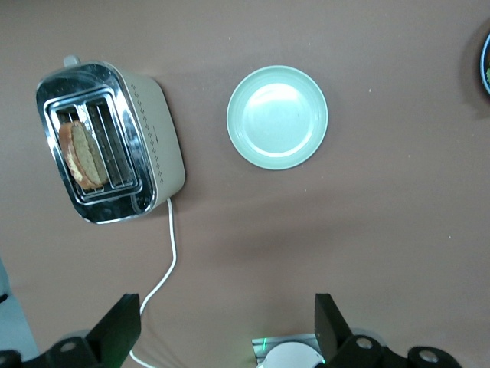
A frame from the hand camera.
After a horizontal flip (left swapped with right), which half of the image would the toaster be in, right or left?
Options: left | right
right

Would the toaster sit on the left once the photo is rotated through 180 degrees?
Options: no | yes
no

